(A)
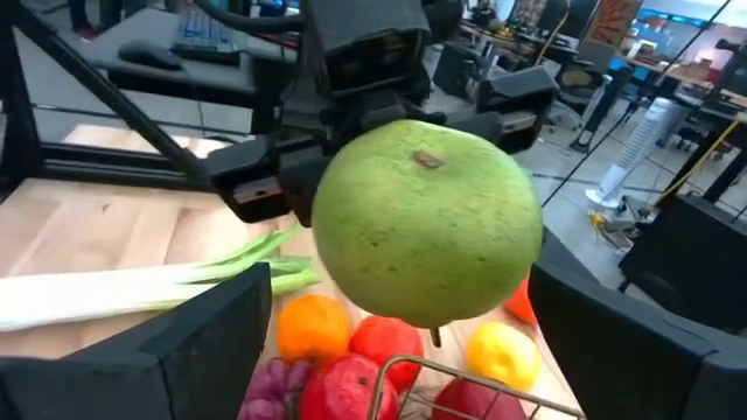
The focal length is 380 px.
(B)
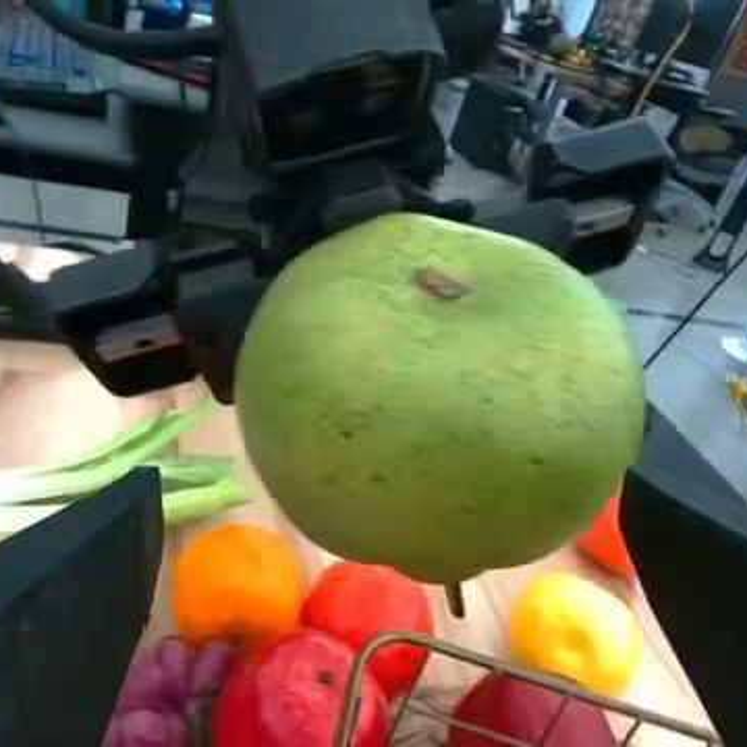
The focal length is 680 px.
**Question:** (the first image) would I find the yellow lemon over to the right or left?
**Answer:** right

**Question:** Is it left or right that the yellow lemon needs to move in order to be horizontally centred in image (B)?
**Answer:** left

